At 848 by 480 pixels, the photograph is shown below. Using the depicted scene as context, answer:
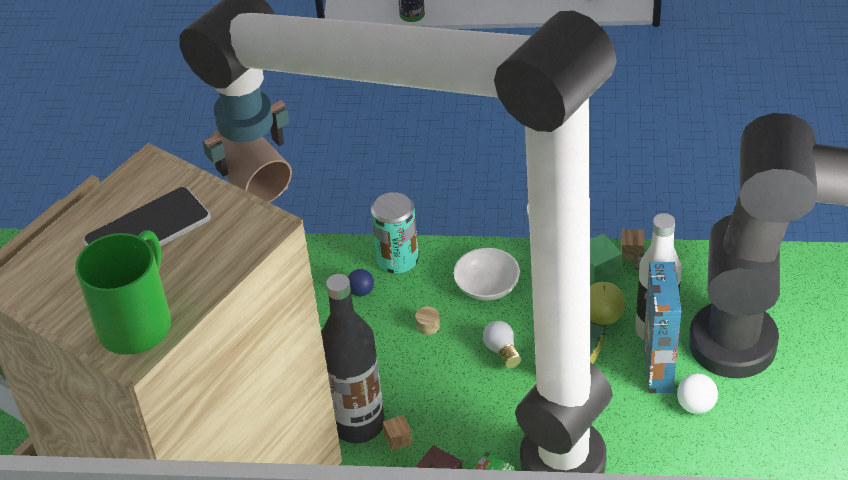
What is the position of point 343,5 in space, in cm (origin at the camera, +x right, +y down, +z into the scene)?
(-20.3, -59.1, 385.3)

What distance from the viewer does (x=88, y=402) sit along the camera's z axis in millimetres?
1750

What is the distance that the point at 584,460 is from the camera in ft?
6.851

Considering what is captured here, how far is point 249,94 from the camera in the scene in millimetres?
2019

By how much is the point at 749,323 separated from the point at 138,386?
3.036 ft

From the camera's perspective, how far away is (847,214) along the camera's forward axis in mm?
3275

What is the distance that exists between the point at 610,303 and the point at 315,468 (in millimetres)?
732

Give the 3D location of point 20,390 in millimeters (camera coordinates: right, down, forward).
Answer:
(-492, 184, 1865)

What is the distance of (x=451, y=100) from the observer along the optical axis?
3601 mm

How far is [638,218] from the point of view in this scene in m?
3.302

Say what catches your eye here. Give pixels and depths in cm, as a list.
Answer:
- bulb (501, 342): 224.0 cm
- mug (129, 306): 162.6 cm

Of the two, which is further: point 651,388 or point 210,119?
point 210,119

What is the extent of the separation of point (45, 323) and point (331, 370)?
0.467m

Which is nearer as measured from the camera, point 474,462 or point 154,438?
point 154,438

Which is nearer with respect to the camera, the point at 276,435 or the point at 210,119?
the point at 276,435

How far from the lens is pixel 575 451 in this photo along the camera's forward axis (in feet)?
6.744

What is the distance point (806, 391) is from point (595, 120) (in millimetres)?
1428

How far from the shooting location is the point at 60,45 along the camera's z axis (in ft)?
12.560
